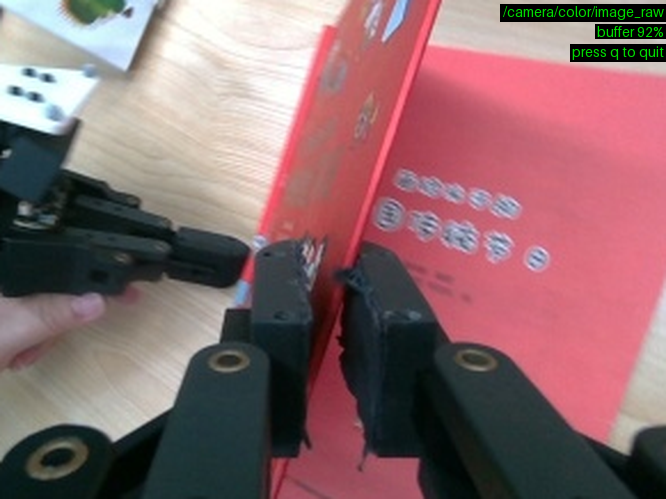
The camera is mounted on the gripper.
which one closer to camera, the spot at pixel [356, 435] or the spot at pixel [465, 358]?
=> The spot at pixel [465, 358]
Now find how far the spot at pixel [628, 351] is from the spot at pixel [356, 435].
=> 0.122 m
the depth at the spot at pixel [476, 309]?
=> 0.233 m
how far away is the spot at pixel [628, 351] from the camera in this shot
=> 0.215 m
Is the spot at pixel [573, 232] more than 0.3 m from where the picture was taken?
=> Nope
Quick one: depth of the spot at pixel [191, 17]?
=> 0.300 m
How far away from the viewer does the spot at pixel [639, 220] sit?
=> 0.218 m
